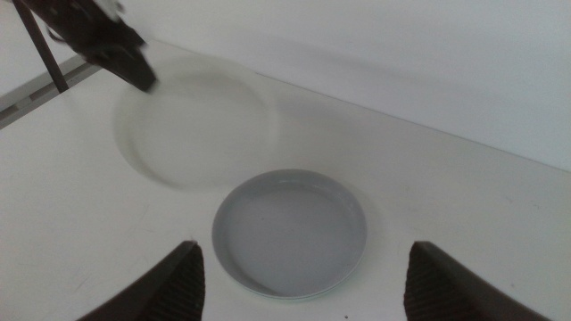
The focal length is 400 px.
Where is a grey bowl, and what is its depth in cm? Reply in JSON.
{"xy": [290, 233], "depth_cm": 51.0}
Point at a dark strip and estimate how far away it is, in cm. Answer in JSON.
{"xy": [37, 89], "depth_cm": 81.0}
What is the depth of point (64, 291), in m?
0.47
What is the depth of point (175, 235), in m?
0.52
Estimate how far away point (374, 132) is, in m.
0.65
